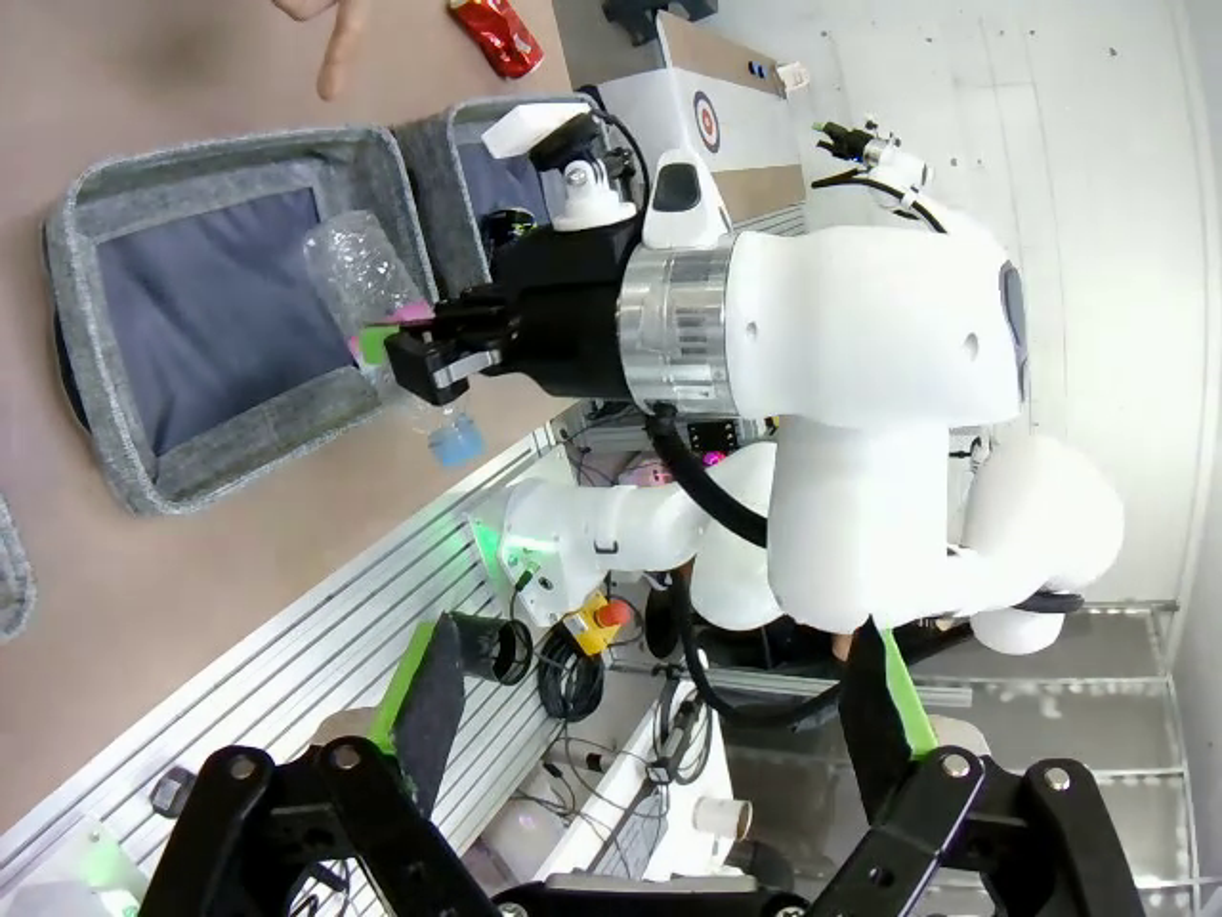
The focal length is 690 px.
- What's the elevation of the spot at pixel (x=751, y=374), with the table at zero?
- approx. 39.2cm
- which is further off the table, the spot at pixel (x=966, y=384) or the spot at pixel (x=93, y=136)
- the spot at pixel (x=966, y=384)
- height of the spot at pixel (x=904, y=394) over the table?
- approx. 45.3cm
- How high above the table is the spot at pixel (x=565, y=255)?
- approx. 31.2cm
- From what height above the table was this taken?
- approx. 48.2cm
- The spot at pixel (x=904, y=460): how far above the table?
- approx. 45.0cm
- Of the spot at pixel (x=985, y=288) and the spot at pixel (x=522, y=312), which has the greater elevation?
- the spot at pixel (x=985, y=288)
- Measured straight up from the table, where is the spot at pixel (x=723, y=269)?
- approx. 38.3cm
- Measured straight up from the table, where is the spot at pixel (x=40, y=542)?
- approx. 0.0cm
